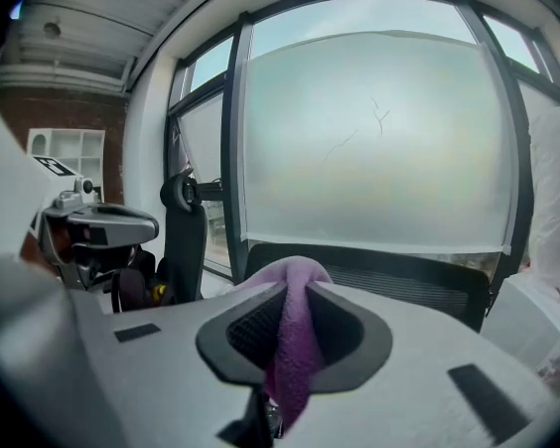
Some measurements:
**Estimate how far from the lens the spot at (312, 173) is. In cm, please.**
~74.4 cm

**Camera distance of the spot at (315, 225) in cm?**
~80.6 cm

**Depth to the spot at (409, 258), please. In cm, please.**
~20.3 cm

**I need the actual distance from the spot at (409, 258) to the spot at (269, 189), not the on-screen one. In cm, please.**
~79.5 cm

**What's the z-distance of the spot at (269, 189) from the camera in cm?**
~89.2 cm

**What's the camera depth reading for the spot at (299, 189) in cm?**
~80.1 cm

